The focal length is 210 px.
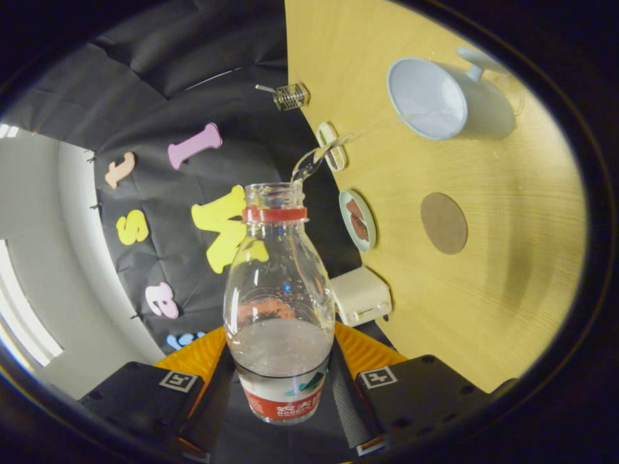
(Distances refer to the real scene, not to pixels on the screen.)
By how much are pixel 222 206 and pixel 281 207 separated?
77.9cm

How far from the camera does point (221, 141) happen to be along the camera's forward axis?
760 millimetres

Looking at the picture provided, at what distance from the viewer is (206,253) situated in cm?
80.8

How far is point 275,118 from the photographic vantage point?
2.490ft

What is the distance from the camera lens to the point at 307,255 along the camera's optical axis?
10.0cm

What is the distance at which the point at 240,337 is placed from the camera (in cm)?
8.8

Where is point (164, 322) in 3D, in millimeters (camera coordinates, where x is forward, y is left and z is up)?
(835, 756, -558)

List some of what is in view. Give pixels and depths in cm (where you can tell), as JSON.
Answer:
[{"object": "cup", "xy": [427, 98]}, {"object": "tilted bottle", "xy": [279, 310], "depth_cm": 8.9}]

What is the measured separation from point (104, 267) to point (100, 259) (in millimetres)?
69

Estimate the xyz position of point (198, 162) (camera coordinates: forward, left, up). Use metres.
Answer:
(0.765, 0.460, 0.350)

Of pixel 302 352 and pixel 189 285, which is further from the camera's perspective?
pixel 189 285

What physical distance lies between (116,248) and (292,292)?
4.065 ft

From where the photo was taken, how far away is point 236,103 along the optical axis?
2.452ft

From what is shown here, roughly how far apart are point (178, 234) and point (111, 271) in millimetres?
681

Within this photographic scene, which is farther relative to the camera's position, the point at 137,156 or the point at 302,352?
the point at 137,156

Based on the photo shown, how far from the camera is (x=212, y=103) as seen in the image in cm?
74.0

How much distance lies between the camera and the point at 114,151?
0.693m
